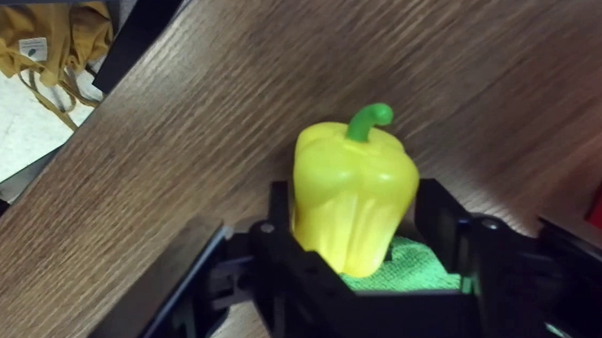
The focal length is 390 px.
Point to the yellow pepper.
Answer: (352, 193)
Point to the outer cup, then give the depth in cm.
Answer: I don't see the outer cup anywhere in the frame.
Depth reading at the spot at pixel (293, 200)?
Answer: 17.4 centimetres
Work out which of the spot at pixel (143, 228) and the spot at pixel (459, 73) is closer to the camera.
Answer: the spot at pixel (459, 73)
